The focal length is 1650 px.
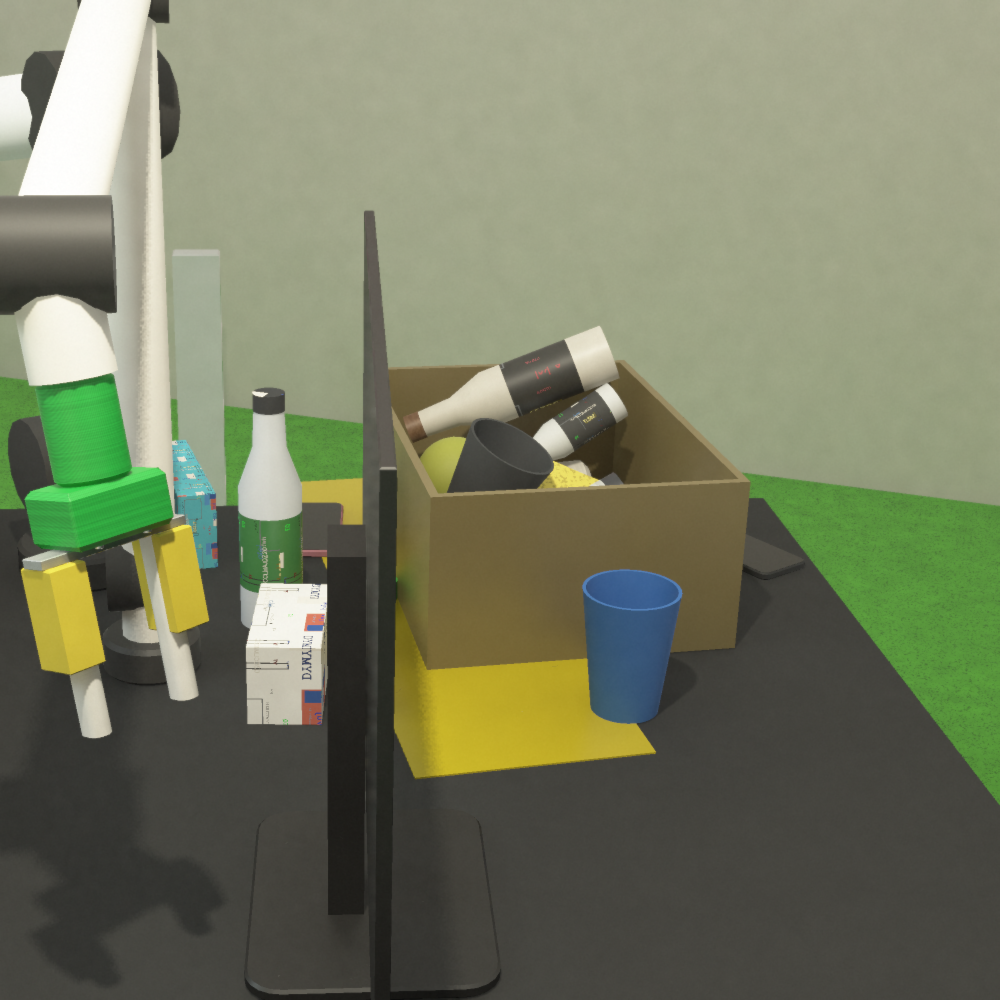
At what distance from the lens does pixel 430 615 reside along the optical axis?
4.924 ft

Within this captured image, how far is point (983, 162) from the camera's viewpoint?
14.016 feet

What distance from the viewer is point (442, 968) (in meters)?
1.10

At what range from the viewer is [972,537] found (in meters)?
4.33

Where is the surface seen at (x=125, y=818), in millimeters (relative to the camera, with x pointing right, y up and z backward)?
(-288, -245, -1272)

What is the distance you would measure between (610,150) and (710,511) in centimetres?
316.5

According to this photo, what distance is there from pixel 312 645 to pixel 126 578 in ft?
0.60

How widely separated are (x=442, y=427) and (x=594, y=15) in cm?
294.5

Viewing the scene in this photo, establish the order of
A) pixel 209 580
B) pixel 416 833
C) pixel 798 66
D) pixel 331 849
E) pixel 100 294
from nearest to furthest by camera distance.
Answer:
pixel 100 294 → pixel 331 849 → pixel 416 833 → pixel 209 580 → pixel 798 66

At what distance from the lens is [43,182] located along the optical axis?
95.6 cm

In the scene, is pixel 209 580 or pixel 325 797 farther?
pixel 209 580

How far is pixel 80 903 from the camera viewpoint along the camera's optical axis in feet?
3.83

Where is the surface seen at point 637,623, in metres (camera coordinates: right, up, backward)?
(0.116, -0.104, -1.391)

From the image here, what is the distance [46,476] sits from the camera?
5.245 ft

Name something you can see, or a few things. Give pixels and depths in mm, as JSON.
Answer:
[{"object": "cup", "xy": [493, 470], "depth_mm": 1574}, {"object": "bottle", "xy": [581, 422], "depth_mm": 1744}]

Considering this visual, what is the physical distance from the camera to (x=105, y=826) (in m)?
1.26

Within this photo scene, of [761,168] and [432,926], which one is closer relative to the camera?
[432,926]

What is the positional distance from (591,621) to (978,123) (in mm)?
3236
